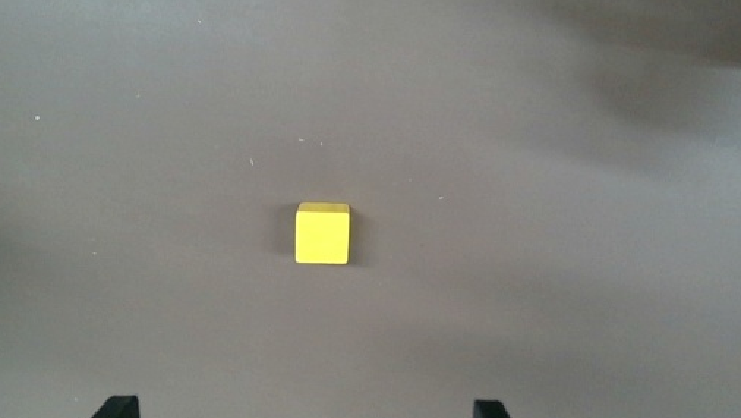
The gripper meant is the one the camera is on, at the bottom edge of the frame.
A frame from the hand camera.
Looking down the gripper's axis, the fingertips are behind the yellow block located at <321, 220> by 36.8cm.
